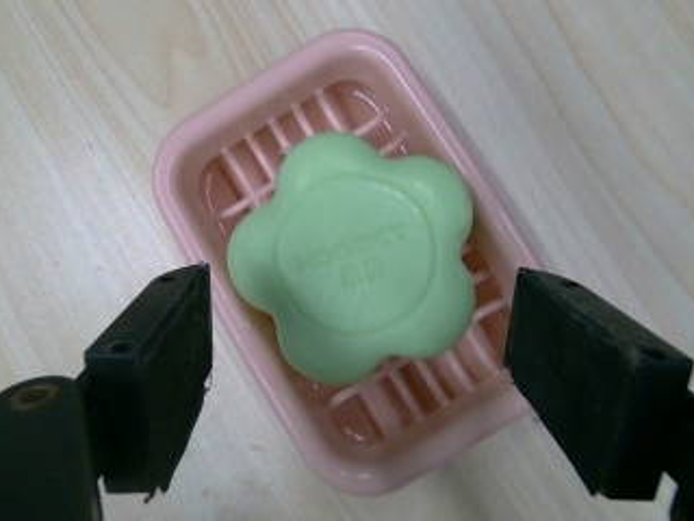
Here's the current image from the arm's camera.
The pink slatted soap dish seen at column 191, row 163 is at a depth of 13.8 cm.
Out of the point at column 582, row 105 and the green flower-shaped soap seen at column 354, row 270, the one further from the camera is the point at column 582, row 105.
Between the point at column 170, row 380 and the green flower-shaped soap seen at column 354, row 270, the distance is 5.4 cm.
